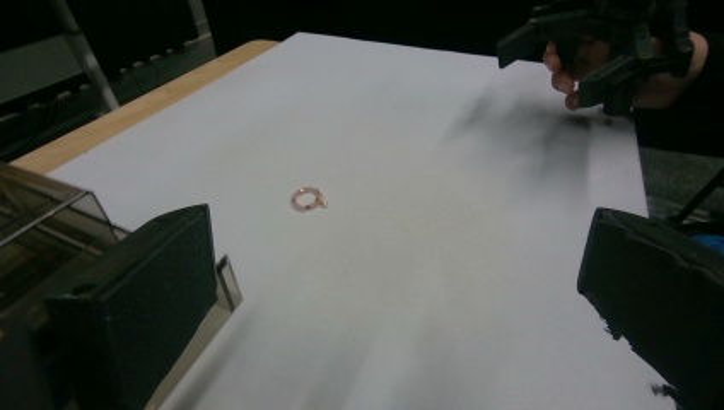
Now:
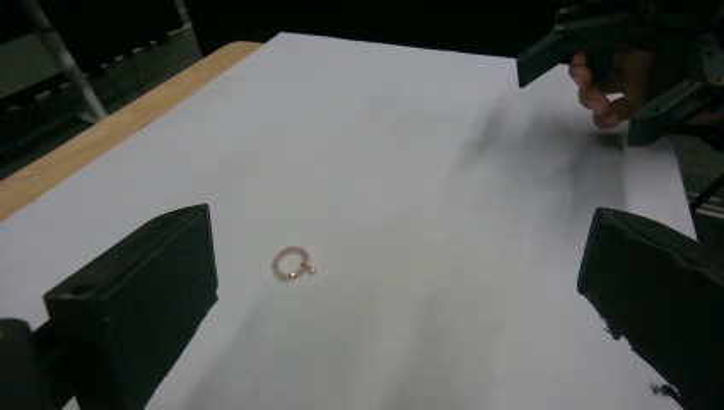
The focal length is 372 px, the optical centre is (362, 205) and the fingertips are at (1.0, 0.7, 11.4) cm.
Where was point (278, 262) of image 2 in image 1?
[296, 197]
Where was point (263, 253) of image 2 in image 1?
[283, 192]
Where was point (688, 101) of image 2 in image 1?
[623, 71]
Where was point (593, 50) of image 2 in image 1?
[560, 39]
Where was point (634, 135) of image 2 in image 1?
[586, 97]
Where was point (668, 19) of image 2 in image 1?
[615, 13]
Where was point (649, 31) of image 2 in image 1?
[602, 23]
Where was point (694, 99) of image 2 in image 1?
[627, 70]
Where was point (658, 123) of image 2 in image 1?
[599, 88]
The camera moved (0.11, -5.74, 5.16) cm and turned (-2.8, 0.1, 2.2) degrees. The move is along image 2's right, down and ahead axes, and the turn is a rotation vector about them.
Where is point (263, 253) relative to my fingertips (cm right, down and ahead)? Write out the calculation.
Match in image 1: (283, 192)
Lens distortion: small
Corrected for the turn = (283, 192) rotated by (2.8, -0.1, -2.2) degrees = (281, 177)
Shift in y = 177 - 253 = -76 px
Pixels from centre = 177 - 205 = -28 px
Depth = (focal length * move down - pixels from centre * move ahead) / shift = (372 * (-5.74) - (-28) * 5.16) / (-76) = (-2135.28 - (-144.48)) / (-76) = -1990.8 / (-76) = 26.2 cm
Right of the camera = (x - centre x) * depth / focal length = (263 - 362) * 26.2 / 372 = -7.0 cm
Down from the camera = (y - centre y) * depth / focal length = (253 - 205) * 26.2 / 372 = 3.4 cm
Offset = (right, down, depth) - fingertips = (-7.0, 3.4, 26.2) - (1.0, 0.7, 11.4) = (-8.0, 2.7, 14.8) cm
Between the fingers? no
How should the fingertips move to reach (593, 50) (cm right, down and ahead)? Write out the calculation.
Match in image 1: (560, 39)
Lens distortion: small
Corrected for the turn = (560, 39) rotated by (2.8, -0.1, -2.2) degrees = (557, 9)
Shift in y = 9 - 50 = -41 px
Pixels from centre = 9 - 205 = -196 px
Depth = (focal length * move down - pixels from centre * move ahead) / shift = (372 * (-5.74) - (-196) * 5.16) / (-41) = (-2135.28 - (-1011.36)) / (-41) = -1123.92 / (-41) = 27.4 cm
Right of the camera ~ 17.3 cm
Down from the camera ~ -11.5 cm
Offset = (right, down, depth) - fingertips = (17.3, -11.5, 27.4) - (1.0, 0.7, 11.4) = (16.3, -12.2, 16.0) cm
Between the fingers? no
